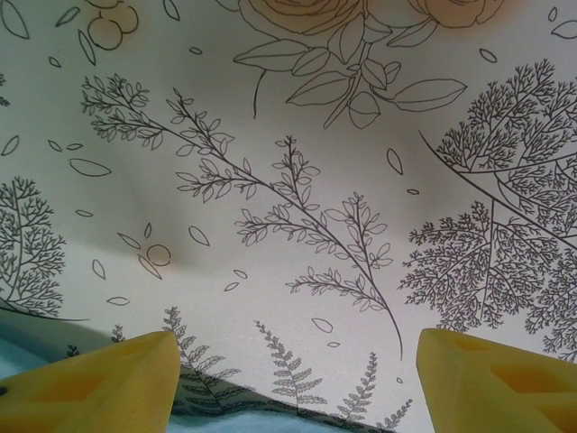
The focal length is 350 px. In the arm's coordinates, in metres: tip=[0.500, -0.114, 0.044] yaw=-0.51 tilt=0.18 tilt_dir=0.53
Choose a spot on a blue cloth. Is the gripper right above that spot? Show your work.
Blue cloth: at (16, 360)
Spot straight below the gripper: (290, 299)
Error right in the image ≈ -0.090 m
Error up in the image ≈ -0.016 m
Image right, in the arm's axes = (cos(yaw), sin(yaw)) = (cos(-0.51), sin(-0.51)) = (0.873, -0.488)
Image up, in the arm's axes = (-sin(yaw), cos(yaw)) = (0.488, 0.873)
Move = error right · image right + error up · image up = -0.090 · (0.873, -0.488) + (-0.016) · (0.488, 0.873) = (-0.086, 0.030) m
New position = tip + move = (0.500, -0.114) + (-0.086, 0.030) = (0.414, -0.084) m
Distance to move = √((-0.086)² + 0.030²) = 0.091 m
Lined up (within 0.02 m)? 0.091 ≥ 0.02, so no
